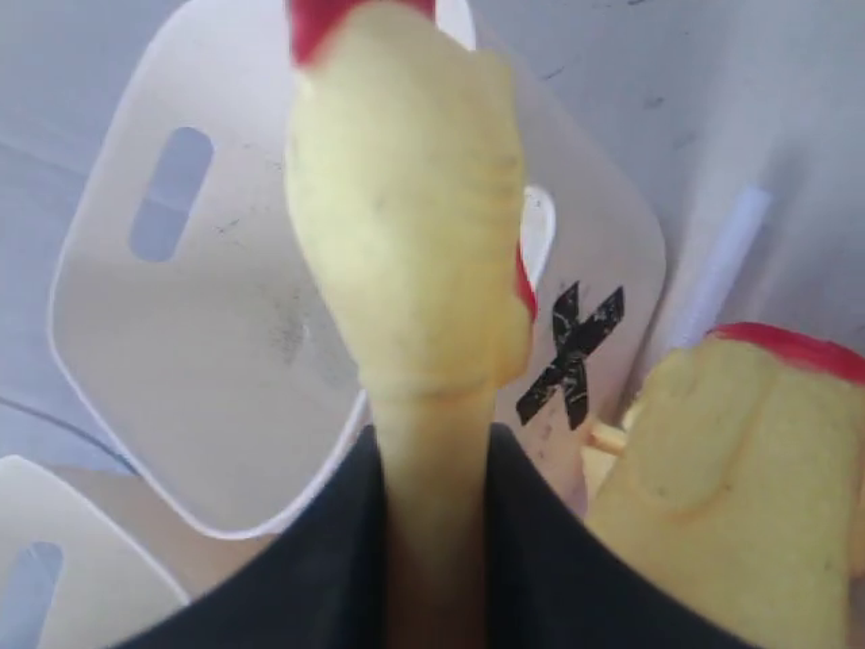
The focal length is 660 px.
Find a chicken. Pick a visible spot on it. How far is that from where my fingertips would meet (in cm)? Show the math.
Where the fingertips would meet: pixel (440, 471), depth ≈ 12.0 cm
Chicken: pixel (407, 175), depth ≈ 8.3 cm
Ahead = object depth - fingertip depth = 8.3 - 12.0 = -3.7 cm
Right of the fingertips ≈ -0.5 cm
Down from the fingertips ≈ -4.7 cm
Distance = √(ahead² + right² + down²) = √((-3.7)² + (-0.5)² + (-4.7)²) = 6.0 cm
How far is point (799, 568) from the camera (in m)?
0.155
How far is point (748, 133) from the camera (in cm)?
26.7
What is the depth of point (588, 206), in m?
0.215
